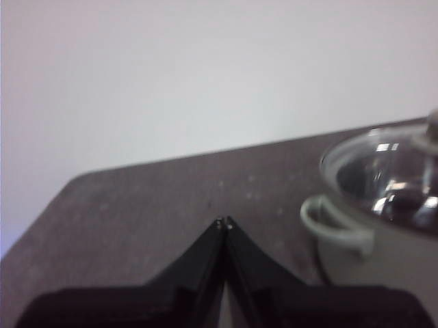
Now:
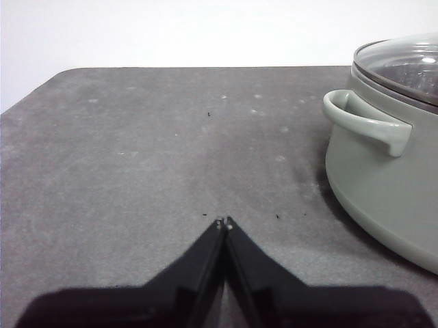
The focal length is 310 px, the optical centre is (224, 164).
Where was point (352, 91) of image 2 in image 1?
[324, 196]
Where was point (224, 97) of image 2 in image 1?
[221, 184]
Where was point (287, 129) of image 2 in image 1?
[281, 210]
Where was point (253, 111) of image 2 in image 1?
[249, 195]
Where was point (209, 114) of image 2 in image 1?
[209, 204]
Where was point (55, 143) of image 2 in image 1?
[75, 259]
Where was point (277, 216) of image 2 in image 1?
hidden
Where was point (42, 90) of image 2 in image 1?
[56, 201]
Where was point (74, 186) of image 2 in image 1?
hidden
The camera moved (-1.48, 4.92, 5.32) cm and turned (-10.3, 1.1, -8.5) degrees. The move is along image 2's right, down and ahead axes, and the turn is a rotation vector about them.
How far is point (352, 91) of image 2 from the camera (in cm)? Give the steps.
In image 1: (324, 196)
Lens distortion: small
Without the rotation = (324, 196) rotated by (10.3, -1.1, 8.5) degrees = (315, 154)
Shift in y = 154 - 91 = 63 px
Pixels from centre = 154 - 164 = -10 px
Depth = (focal length * move down - pixels from centre * move ahead) / shift = (310 * 4.92 - (-10) * 5.32) / 63 = (1525.2 - (-53.2)) / 63 = 1578.4 / 63 = 25.1 cm
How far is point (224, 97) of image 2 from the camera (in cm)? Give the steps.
In image 1: (221, 184)
Lens distortion: small
Without the rotation = (221, 184) rotated by (10.3, -1.1, 8.5) degrees = (216, 127)
Shift in y = 127 - 97 = 30 px
Pixels from centre = 127 - 164 = -37 px
Depth = (focal length * move down - pixels from centre * move ahead) / shift = (310 * 4.92 - (-37) * 5.32) / 30 = (1525.2 - (-196.84)) / 30 = 1722.04 / 30 = 57.4 cm
